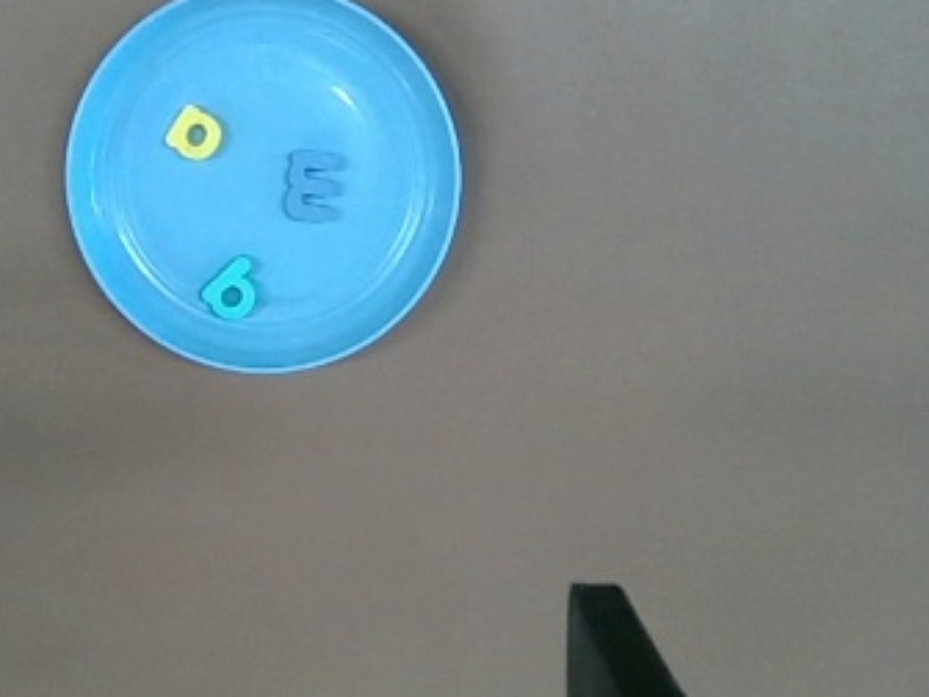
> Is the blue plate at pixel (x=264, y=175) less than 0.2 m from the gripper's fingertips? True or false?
False
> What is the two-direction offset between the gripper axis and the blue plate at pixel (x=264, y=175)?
0.021 m left, 0.042 m up
